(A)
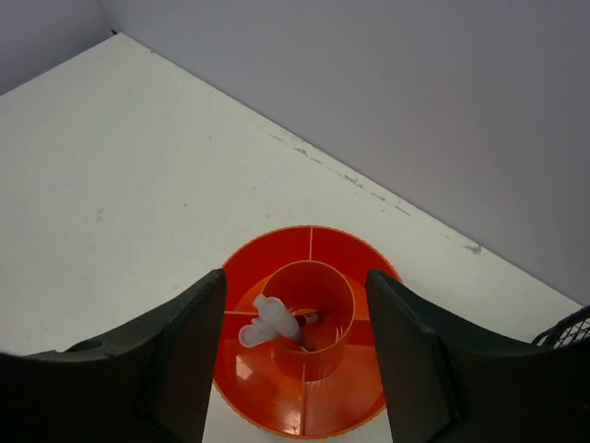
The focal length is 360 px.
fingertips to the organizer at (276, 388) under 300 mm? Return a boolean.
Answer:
true
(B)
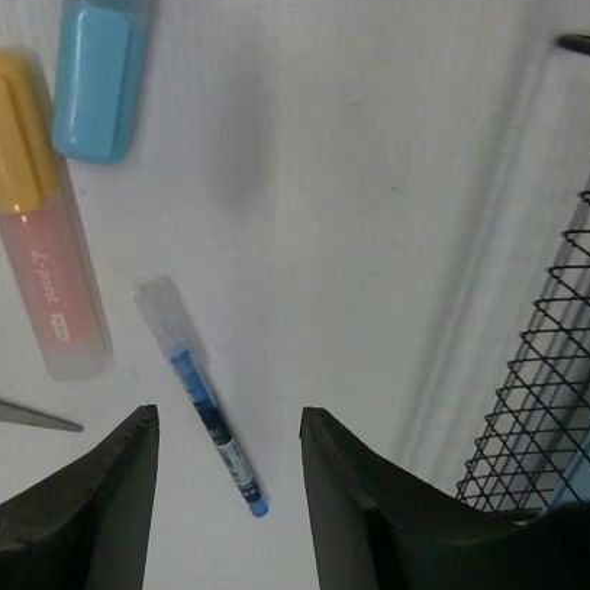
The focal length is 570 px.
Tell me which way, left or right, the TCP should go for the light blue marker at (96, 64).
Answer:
left
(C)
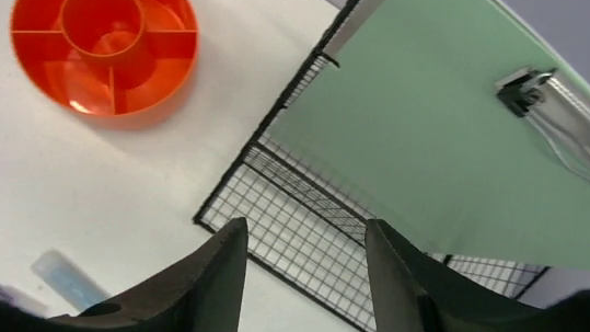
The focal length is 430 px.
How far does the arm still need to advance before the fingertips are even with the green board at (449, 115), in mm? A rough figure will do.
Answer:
around 88 mm
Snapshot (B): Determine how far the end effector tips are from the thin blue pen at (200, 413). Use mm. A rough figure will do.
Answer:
around 104 mm
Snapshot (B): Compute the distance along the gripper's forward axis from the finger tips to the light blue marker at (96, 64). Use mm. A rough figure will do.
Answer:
around 82 mm
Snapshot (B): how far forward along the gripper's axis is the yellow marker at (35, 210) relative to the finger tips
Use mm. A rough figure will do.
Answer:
around 71 mm
